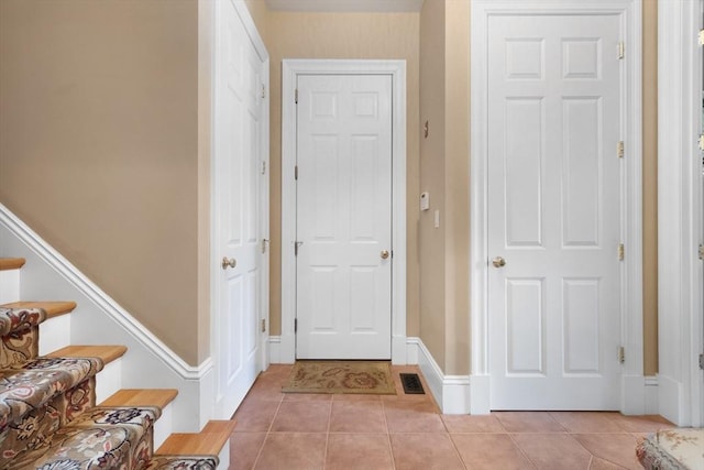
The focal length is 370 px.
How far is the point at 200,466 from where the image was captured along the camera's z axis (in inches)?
52.5

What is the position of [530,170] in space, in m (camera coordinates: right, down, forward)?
(1.05, -0.38, 2.15)

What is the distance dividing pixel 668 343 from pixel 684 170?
98 centimetres

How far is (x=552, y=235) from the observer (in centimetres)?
214

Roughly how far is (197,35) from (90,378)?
1440 millimetres

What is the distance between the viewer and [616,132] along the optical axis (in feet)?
7.04

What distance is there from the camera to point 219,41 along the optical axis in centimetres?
183

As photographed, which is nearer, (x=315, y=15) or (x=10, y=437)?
(x=10, y=437)

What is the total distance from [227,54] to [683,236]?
8.78 feet

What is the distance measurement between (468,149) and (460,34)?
663 millimetres

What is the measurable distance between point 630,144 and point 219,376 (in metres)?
2.62

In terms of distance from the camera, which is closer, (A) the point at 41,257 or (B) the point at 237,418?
(A) the point at 41,257

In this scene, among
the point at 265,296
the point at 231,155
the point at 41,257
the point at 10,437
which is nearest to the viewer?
the point at 10,437

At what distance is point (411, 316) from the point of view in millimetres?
2955

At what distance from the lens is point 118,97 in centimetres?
158

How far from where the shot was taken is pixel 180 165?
159 centimetres

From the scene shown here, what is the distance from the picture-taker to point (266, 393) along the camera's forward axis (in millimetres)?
2383

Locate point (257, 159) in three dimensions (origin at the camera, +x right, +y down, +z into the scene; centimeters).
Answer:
(-68, -55, 265)

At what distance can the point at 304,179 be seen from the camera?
2951mm

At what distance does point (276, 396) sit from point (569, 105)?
2.51 meters

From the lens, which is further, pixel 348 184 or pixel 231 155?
pixel 348 184

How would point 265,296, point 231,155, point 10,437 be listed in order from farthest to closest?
point 265,296 > point 231,155 > point 10,437

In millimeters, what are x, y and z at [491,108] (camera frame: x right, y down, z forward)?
(808, -734, 2129)
